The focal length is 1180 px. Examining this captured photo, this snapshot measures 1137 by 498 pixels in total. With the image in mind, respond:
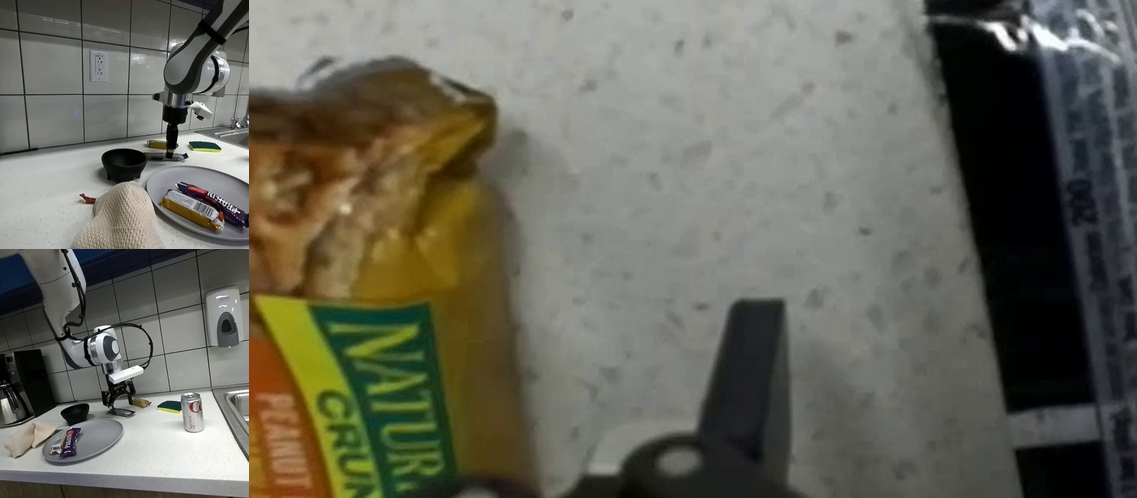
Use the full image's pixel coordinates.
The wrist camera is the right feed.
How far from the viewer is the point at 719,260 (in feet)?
0.602

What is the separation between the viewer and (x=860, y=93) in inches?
6.64

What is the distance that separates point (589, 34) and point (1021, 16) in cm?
6.3

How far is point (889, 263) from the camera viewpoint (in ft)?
0.584

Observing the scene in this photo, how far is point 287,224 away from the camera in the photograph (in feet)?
0.562

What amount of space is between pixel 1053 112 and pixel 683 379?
3.01 inches

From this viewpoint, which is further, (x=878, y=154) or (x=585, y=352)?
(x=585, y=352)

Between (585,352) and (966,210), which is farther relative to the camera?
(585,352)

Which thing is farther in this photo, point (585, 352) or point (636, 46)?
point (585, 352)

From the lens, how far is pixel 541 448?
203 millimetres

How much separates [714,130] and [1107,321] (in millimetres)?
63

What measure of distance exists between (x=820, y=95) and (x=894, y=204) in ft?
0.065

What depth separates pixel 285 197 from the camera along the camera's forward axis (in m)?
0.171

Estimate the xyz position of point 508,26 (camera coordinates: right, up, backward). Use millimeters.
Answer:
(-26, 32, -176)

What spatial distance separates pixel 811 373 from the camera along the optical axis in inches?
7.40

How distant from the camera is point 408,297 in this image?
173mm

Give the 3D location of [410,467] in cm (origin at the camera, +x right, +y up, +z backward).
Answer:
(-4.1, -3.2, -18.4)
